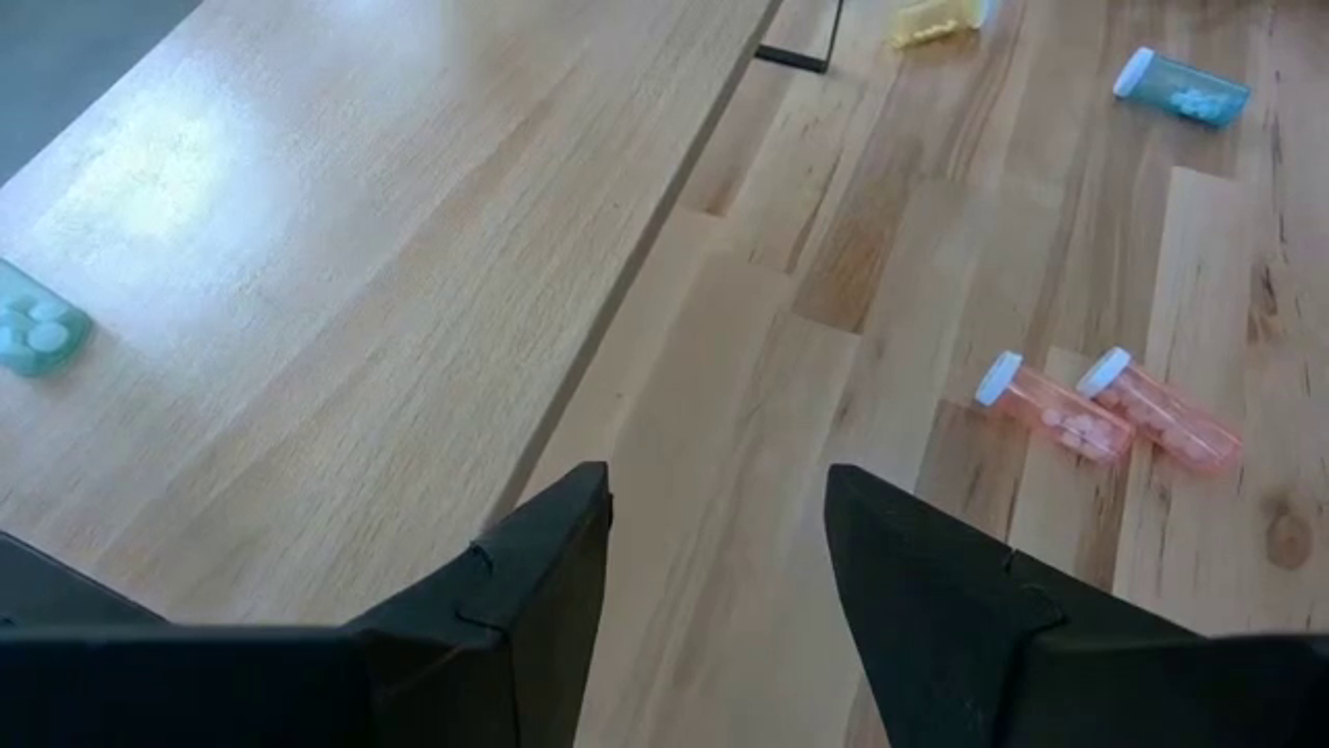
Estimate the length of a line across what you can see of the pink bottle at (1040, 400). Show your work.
Physical span ~ 7.3 cm
Edges: (986, 372), (1128, 445)
Span in pixels = sqrt((1128 - 986)**2 + (445 - 372)**2) = 160 px
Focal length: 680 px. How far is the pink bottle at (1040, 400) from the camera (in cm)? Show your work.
Depth = focal length * physical span / span in pixels = 680 * 7.3 / 160 = 31.0 cm
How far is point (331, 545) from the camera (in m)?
0.15
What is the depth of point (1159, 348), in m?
0.33
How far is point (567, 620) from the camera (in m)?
0.08
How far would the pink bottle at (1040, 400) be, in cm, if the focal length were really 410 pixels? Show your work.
Depth = focal length * physical span / span in pixels = 410 * 7.3 / 160 = 18.7 cm
